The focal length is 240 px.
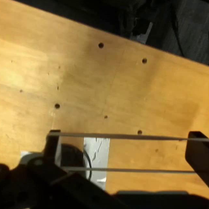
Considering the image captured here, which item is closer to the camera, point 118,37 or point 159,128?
point 118,37

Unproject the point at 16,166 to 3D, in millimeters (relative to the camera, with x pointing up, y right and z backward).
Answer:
(-117, -167, -436)

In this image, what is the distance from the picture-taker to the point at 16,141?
0.427m

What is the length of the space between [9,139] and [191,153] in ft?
1.155

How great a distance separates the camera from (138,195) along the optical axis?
98mm

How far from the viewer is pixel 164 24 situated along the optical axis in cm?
121.6

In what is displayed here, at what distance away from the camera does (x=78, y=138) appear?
438 mm

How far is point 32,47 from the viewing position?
0.398 meters

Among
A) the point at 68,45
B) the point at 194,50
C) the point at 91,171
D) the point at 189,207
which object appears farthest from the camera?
the point at 194,50

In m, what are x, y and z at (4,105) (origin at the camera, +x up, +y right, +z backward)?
(-0.003, -0.179, -0.411)

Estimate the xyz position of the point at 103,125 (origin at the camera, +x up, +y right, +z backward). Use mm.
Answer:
(-38, -3, -439)

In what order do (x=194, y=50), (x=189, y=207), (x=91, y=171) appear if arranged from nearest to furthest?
(x=189, y=207) → (x=91, y=171) → (x=194, y=50)

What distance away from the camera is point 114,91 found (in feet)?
1.406

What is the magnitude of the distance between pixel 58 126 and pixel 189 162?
0.985 ft

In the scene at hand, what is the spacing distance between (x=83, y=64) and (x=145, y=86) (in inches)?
4.57

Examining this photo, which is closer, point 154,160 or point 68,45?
point 68,45

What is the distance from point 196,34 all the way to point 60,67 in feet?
3.381

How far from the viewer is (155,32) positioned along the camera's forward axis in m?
1.221

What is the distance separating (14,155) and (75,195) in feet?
1.272

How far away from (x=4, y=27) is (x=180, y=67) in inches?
12.30

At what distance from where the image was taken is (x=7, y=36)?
1.280 ft

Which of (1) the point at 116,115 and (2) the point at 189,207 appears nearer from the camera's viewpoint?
(2) the point at 189,207

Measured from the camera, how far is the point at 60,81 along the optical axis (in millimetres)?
414
